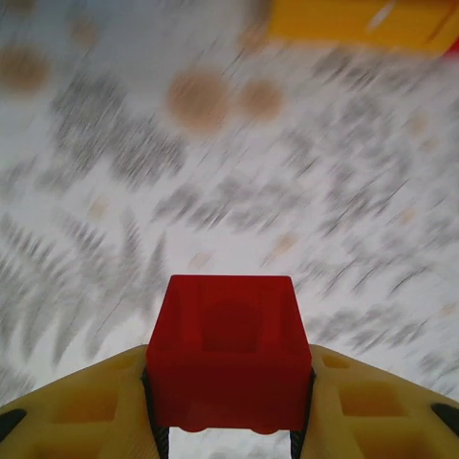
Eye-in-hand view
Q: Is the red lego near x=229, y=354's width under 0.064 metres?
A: Yes
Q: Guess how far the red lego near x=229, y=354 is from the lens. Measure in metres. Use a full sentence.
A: Along the camera's viewing axis, the red lego near x=229, y=354 is 0.071 metres out.
